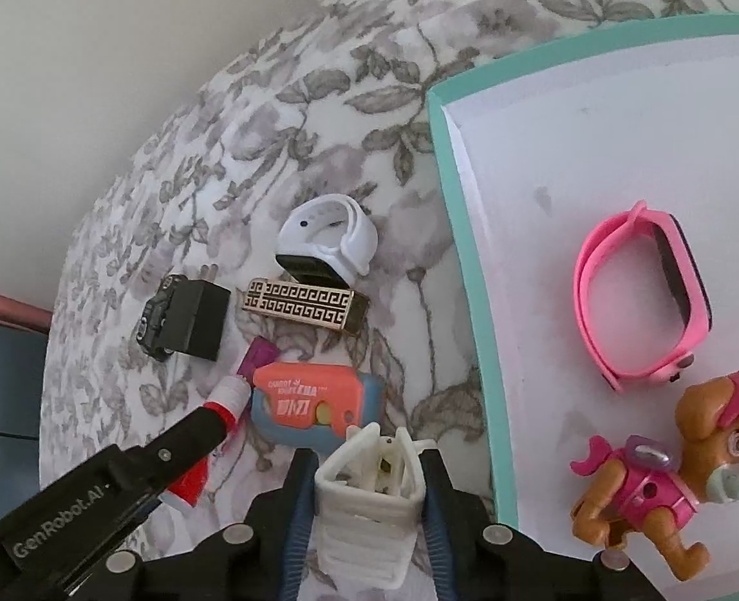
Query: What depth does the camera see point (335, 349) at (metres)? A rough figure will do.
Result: Looks like 0.20m.
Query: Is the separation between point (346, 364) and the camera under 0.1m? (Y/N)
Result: N
